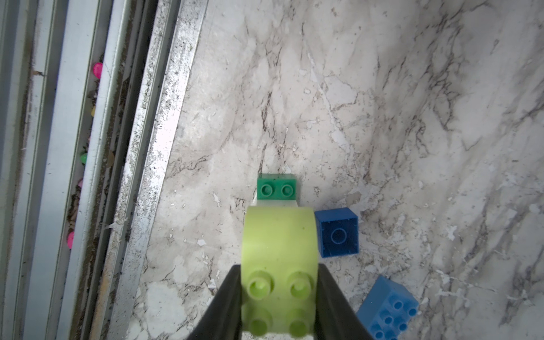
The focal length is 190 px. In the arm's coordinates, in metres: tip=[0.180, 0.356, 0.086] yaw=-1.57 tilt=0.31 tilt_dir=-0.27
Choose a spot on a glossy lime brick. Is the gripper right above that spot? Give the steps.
Glossy lime brick: pixel (279, 235)
Spot straight below the gripper: (274, 277)
Error right in the picture ≈ 0.001 m
Error up in the picture ≈ 0.026 m
Picture right, in the arm's axes = (cos(yaw), sin(yaw)) = (cos(-1.57), sin(-1.57)) = (0.001, -1.000)
Picture up, in the arm's axes = (-sin(yaw), cos(yaw)) = (1.000, 0.001)
Move = error right × picture right + error up × picture up = 0.001 × (0.001, -1.000) + 0.026 × (1.000, 0.001) = (0.026, -0.001) m
Target = tip + move = (0.180, 0.356) + (0.026, -0.001) = (0.206, 0.355) m
Length of the move = √(0.026² + (-0.001)²) = 0.026 m
Lined up (within 0.02 m)? 0.026 ≥ 0.02, so no
